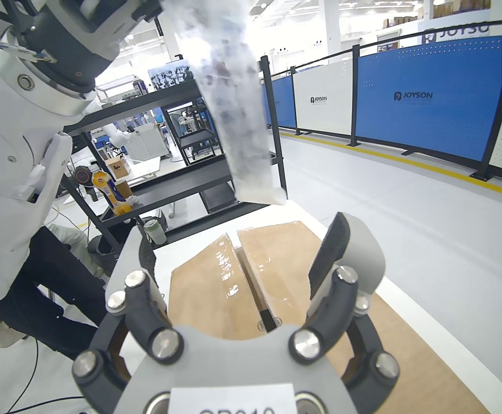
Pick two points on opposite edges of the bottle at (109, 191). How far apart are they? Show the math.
Real span ≈ 17.8 cm
Edges: (96, 171), (124, 213)
Span in pixels = √((124 - 96)² + (213 - 171)²) = 50 px
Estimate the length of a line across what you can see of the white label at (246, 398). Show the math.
Real span ≈ 3.5 cm
Edges: (170, 398), (294, 398)
Span in pixels = 294 - 170 = 124 px
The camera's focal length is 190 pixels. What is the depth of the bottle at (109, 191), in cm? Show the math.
Distance = focal length · real span / span in pixels = 190 · 17.8 / 50 = 67.6 cm
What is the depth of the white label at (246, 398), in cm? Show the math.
Distance = focal length · real span / span in pixels = 190 · 3.5 / 124 = 5.4 cm
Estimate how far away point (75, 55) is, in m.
0.121
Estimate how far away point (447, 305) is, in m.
0.787
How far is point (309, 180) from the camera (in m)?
1.997
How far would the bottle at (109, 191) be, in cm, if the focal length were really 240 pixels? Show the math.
Distance = focal length · real span / span in pixels = 240 · 17.8 / 50 = 85.4 cm
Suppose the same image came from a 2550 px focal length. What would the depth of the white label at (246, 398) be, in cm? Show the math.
Distance = focal length · real span / span in pixels = 2550 · 3.5 / 124 = 72.0 cm
